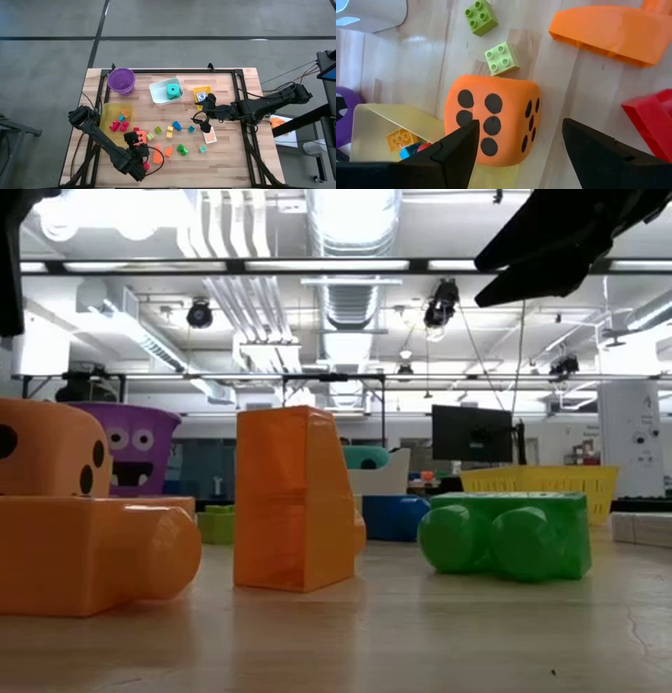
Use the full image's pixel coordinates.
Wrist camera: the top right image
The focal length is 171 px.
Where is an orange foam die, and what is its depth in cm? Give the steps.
Position in the image: (494, 121)
Endpoints: (486, 164), (496, 77)
Size in the image = √((496 - 486)² + (164 - 77)²) = 88 px
True size ≈ 7.7 cm
Depth = focal length · true size / size in the image = 171 · 7.7 / 88 = 15.0 cm
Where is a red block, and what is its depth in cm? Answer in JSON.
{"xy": [651, 121], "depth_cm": 13.8}
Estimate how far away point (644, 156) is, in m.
0.06
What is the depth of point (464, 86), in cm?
15.3
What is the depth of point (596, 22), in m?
0.15
